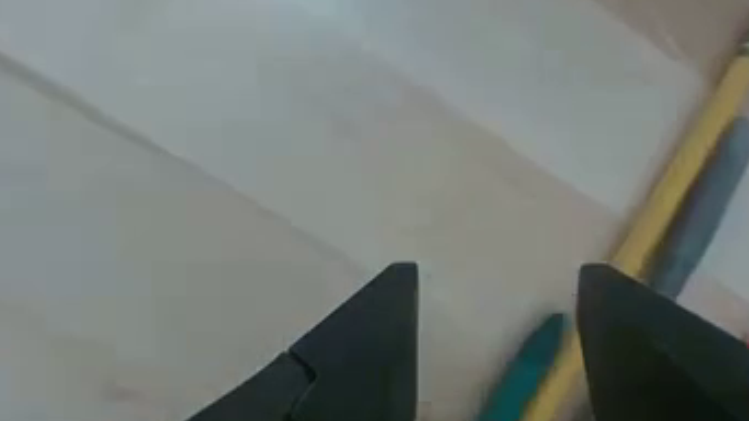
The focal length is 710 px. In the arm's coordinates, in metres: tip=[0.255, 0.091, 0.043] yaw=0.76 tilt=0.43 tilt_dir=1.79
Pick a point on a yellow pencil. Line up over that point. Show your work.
Yellow pencil: pixel (693, 165)
Where the gripper would land: (420, 247)
Gap right in the picture ≈ 0.073 m
Gap up in the picture ≈ 0.020 m
Picture right, in the arm's axes = (cos(yaw), sin(yaw)) = (cos(0.76), sin(0.76)) = (0.725, 0.689)
Picture up, in the arm's axes = (-sin(yaw), cos(yaw)) = (-0.689, 0.725)
Move = gap right × picture right + gap up × picture up = 0.073 × (0.725, 0.689) + 0.020 × (-0.689, 0.725) = (0.039, 0.065) m
Goal = tip + move = (0.255, 0.091) + (0.039, 0.065) = (0.294, 0.156) m
Distance to move = √(0.039² + 0.065²) = 0.076 m
Already lined up (within 0.02 m)? 0.076 ≥ 0.02, so no
